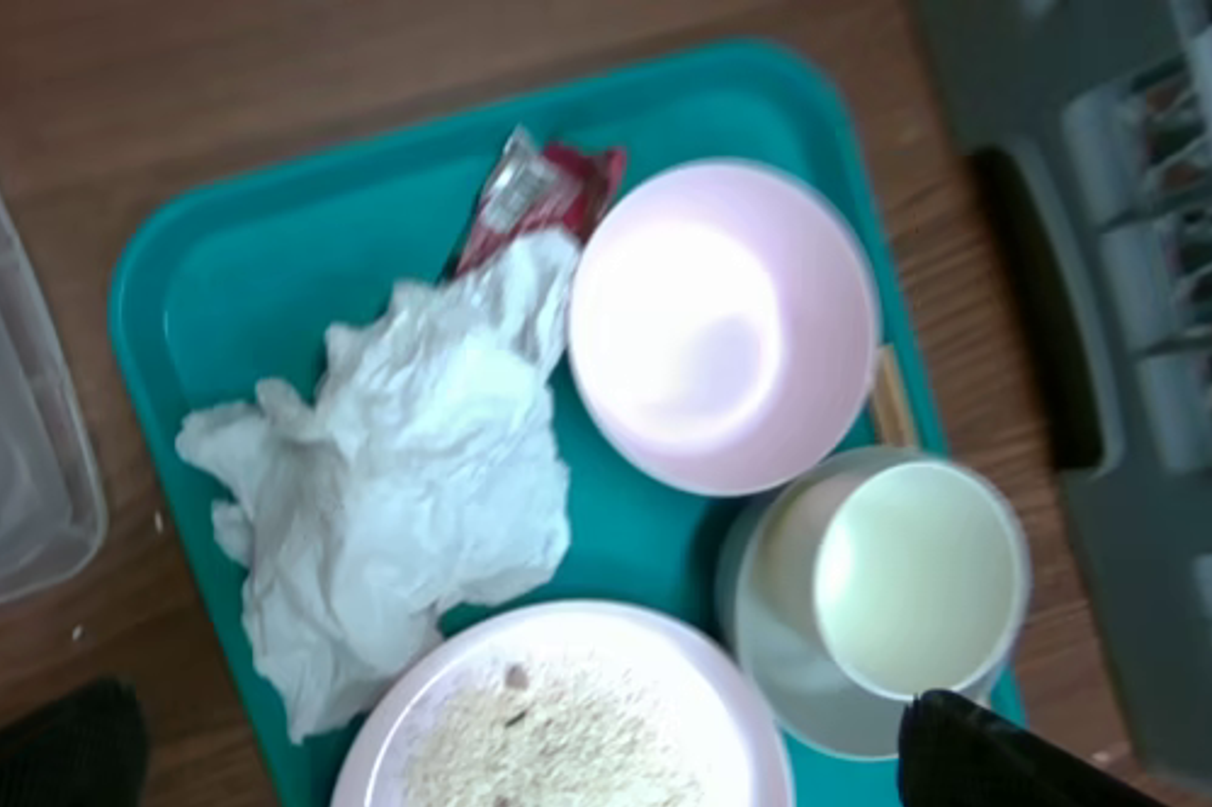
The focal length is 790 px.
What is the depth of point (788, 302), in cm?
31.6
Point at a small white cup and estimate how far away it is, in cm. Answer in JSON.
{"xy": [895, 570], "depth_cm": 29.1}
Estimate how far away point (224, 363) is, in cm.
29.8
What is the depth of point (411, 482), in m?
0.268
